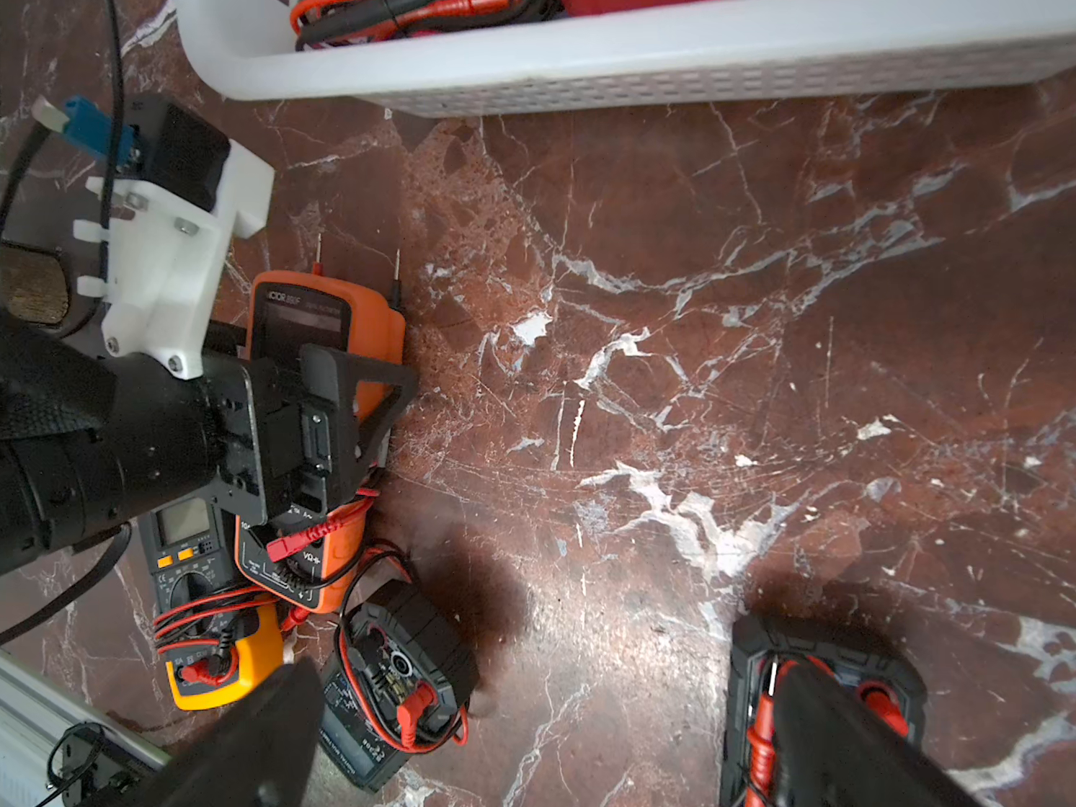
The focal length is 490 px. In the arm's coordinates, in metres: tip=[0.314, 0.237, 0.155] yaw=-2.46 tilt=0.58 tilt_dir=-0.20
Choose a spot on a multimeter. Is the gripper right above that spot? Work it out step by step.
Multimeter: at (217, 630)
Spot straight below the gripper: (665, 512)
Error right in the image: about -0.259 m
Error up in the image: about -0.082 m
Image right, in the arm's axes = (cos(yaw), sin(yaw)) = (cos(-2.46), sin(-2.46)) = (-0.777, -0.630)
Image up, in the arm's axes = (-sin(yaw), cos(yaw)) = (0.630, -0.777)
Move = error right * image right + error up * image up = -0.259 * (-0.777, -0.630) + (-0.082) * (0.630, -0.777) = (0.150, 0.227) m
Goal = tip + move = (0.314, 0.237) + (0.150, 0.227) = (0.464, 0.464) m
Distance to move = sqrt(0.150^2 + 0.227^2) = 0.272 m
Lined up (within 0.02 m)? 0.272 >= 0.02, so no
